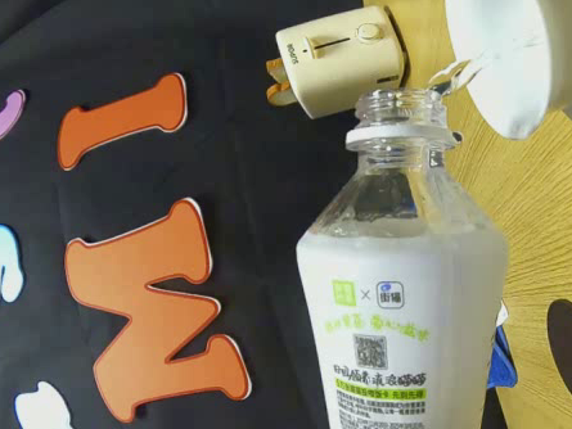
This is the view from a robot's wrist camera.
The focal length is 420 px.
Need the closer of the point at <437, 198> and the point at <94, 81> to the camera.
The point at <437, 198>.
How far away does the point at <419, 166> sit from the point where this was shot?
10.8cm.
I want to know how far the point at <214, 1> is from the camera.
69.1cm.
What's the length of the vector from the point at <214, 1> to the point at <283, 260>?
57.1cm.
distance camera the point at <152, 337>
63.9cm.
